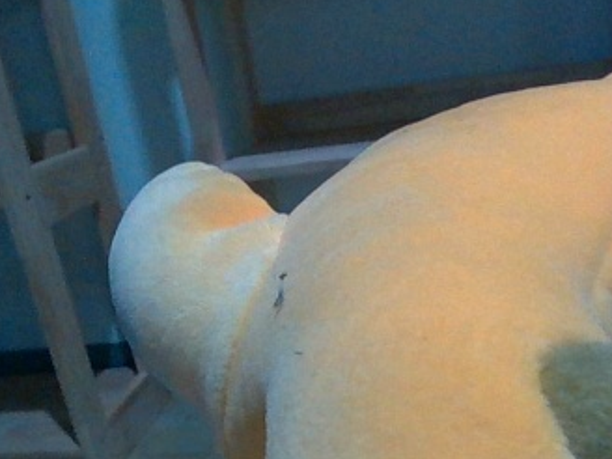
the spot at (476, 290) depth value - 79 millimeters
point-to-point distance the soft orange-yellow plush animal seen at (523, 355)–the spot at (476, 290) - 10 millimeters
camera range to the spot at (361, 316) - 81 millimeters
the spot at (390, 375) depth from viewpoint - 71 millimeters
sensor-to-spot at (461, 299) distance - 77 millimeters
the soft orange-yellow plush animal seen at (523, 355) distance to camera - 71 millimeters
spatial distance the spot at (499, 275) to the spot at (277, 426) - 30 millimeters
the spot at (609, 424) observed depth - 65 millimeters
